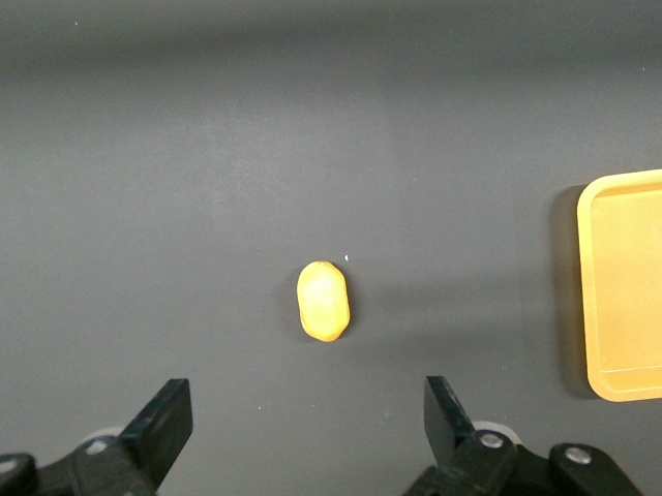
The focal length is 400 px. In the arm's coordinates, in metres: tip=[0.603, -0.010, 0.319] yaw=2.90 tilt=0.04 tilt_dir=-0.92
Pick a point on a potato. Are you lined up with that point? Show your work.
Potato: at (323, 302)
Where the gripper would land: (332, 292)
Gap right in the image ≈ -0.011 m
Gap up in the image ≈ -0.011 m
Image right, in the arm's axes = (cos(yaw), sin(yaw)) = (cos(2.90), sin(2.90)) = (-0.971, 0.239)
Image up, in the arm's axes = (-sin(yaw), cos(yaw)) = (-0.239, -0.971)
Move = gap right × image right + gap up × image up = -0.011 × (-0.971, 0.239) + (-0.011) × (-0.239, -0.971) = (0.013, 0.008) m
Target = tip + move = (0.603, -0.010) + (0.013, 0.008) = (0.616, -0.002) m
Length of the move = √(0.013² + 0.008²) = 0.015 m
Lined up (within 0.02 m)? 0.015 < 0.02, so yes
